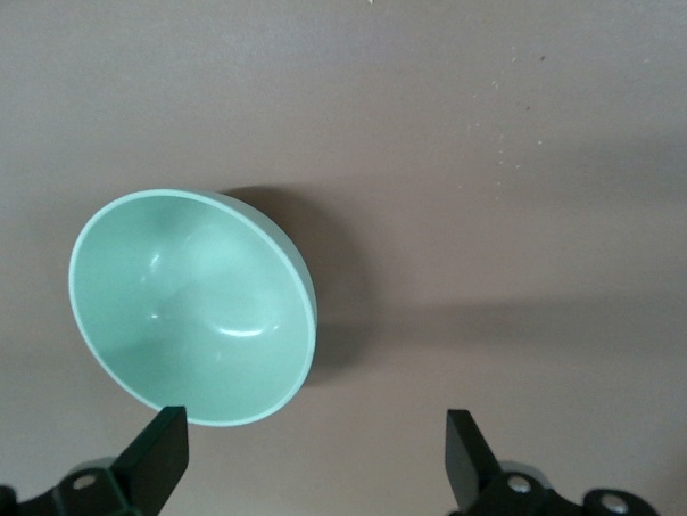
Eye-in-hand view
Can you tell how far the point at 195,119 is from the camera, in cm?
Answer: 24.4 cm, roughly.
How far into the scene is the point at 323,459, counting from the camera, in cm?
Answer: I'd estimate 31.5 cm.
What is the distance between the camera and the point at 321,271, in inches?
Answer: Somewhere near 10.3 in.
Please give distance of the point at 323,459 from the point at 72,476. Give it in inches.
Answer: Somewhere around 9.2 in.
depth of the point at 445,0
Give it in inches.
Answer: The camera is 7.9 in from the point at 445,0.
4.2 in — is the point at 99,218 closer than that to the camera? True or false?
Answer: False
